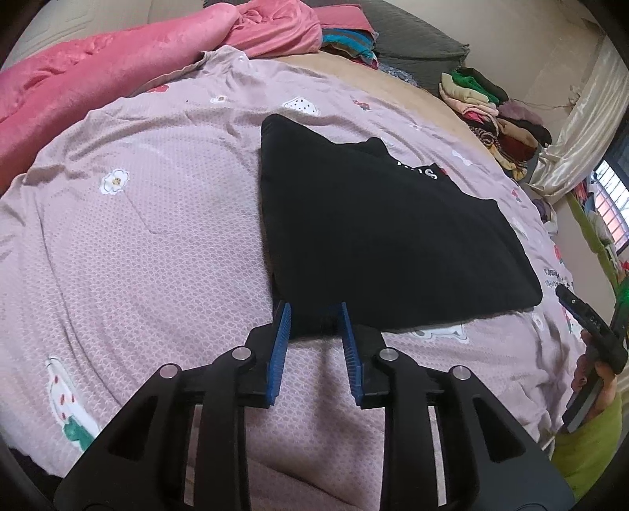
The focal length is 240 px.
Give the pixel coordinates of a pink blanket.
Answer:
(98,67)

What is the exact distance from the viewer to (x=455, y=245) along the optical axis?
0.245 m

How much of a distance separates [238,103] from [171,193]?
225mm

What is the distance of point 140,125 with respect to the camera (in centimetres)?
21.3

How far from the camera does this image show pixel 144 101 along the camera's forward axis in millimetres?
250

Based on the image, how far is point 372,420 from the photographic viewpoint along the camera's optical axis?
12.6 centimetres

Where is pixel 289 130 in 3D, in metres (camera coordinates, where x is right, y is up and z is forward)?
(-0.024, 0.118, 0.217)

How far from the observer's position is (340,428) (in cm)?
11.7

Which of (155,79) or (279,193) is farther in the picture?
(155,79)

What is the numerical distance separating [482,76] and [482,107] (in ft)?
0.915

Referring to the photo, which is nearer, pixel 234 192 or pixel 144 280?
pixel 144 280

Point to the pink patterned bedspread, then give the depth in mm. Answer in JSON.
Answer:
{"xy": [137, 236], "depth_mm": 152}

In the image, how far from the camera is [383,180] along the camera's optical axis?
10.08 inches

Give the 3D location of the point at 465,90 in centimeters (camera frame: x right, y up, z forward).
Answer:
(105.4, 111.4, 116.8)

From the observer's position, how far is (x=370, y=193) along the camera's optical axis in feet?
0.764

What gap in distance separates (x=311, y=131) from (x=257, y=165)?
68mm

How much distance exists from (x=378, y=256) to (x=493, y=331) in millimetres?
172

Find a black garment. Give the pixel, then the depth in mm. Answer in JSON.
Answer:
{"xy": [385, 232], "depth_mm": 210}

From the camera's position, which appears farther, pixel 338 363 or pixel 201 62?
pixel 201 62

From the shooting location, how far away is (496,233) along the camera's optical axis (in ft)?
0.993
